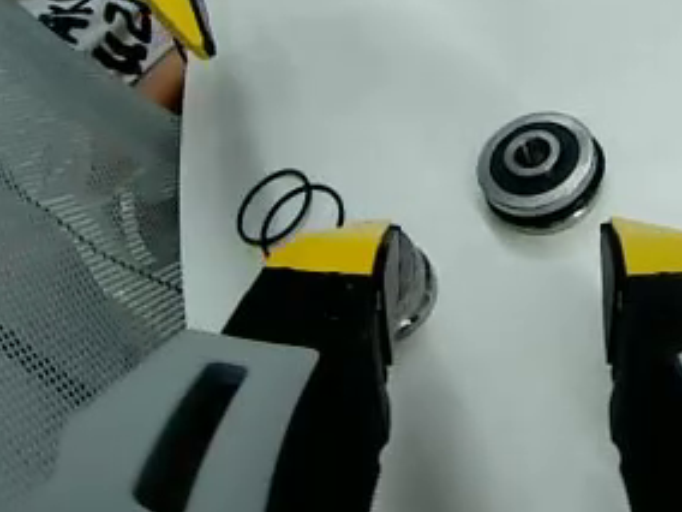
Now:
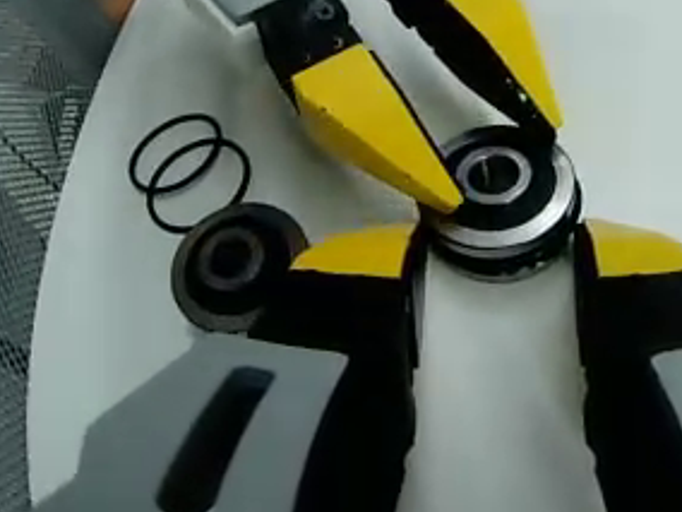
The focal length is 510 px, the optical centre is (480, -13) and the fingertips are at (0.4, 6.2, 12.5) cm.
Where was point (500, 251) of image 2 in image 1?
[544, 208]
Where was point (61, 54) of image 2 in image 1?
[118, 148]
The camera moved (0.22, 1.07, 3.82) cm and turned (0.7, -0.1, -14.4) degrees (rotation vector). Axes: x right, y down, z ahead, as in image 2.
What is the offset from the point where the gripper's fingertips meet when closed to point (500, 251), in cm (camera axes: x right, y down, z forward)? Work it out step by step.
In image 1: (544, 208)
Lens distortion: too large to triangulate
Depth by eye ≈ 10.8 cm
Right of the camera ≈ 0.5 cm
Down from the camera ≈ 6.2 cm
From the fingertips = (right, down, depth) − fingertips = (0.5, 6.2, 10.8) − (0.4, 6.2, 12.5) = (0.1, 0.0, -1.7) cm
Between the fingers? yes
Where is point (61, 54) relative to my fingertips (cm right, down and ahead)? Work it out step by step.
In image 1: (118, 148)
Lens distortion: too large to triangulate
Depth by eye ≈ 21.0 cm
Right of the camera ≈ -23.3 cm
Down from the camera ≈ 3.7 cm
From the fingertips = (right, down, depth) − fingertips = (-23.3, 3.7, 21.0) − (0.4, 6.2, 12.5) = (-23.7, -2.5, 8.5) cm
Between the fingers? no
